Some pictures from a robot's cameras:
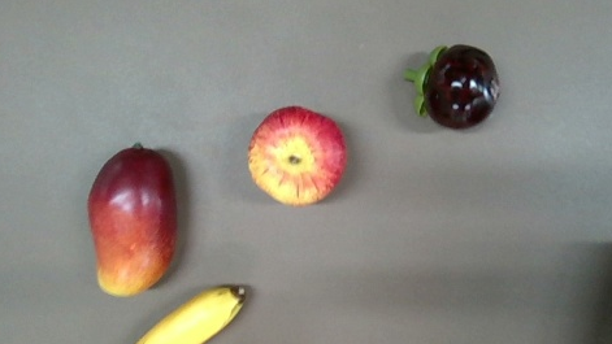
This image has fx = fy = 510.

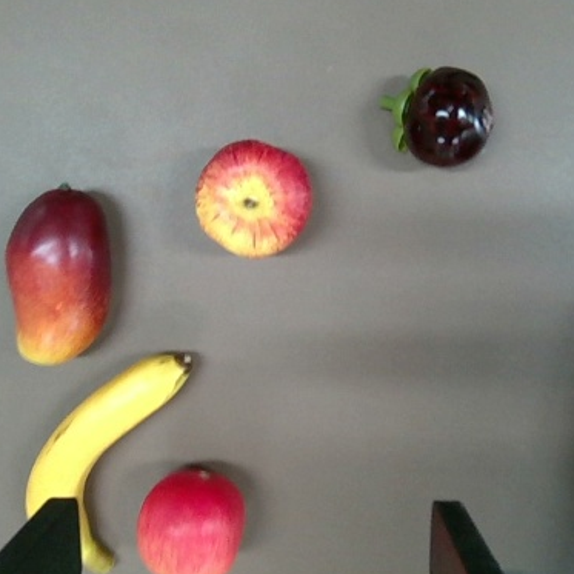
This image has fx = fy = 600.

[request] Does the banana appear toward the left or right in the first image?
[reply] left
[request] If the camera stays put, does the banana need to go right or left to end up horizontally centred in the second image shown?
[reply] right
